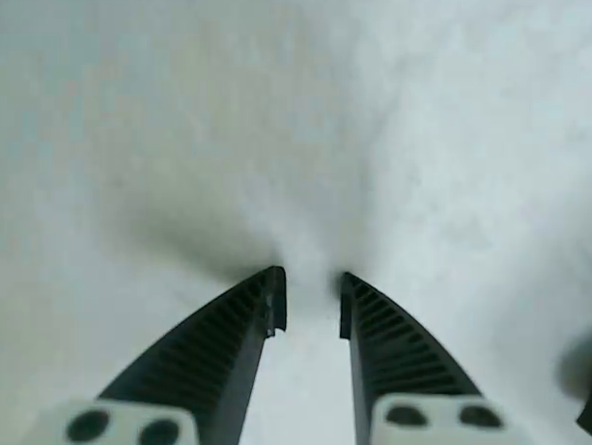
- From this vantage point, how far off is pixel (61, 432) (millimetres)? Answer in a sentence.
- Looking through the camera, pixel (61, 432) is about 71 mm away.
- Estimate, in the real 3D scene, the distance from pixel (513, 223) to pixel (478, 218). Measure in millimetres. Answer in a sentence.
- The actual distance between pixel (513, 223) and pixel (478, 218) is close to 12 mm.
- Pixel (532, 203) to pixel (265, 23), how far (millimetres)? Answer in a sentence.
- The straight-line distance between pixel (532, 203) and pixel (265, 23) is 99 mm.
- Which is nearer in depth, pixel (532, 203) or pixel (432, 341)? Answer in a sentence.
- Weighing pixel (532, 203) against pixel (432, 341) for camera distance, the nearer is pixel (432, 341).
- Estimate, in the real 3D scene, the distance from pixel (432, 341) to pixel (61, 432). Measure in millimetres. Answer in a sentence.
- The direct distance between pixel (432, 341) and pixel (61, 432) works out to 73 mm.
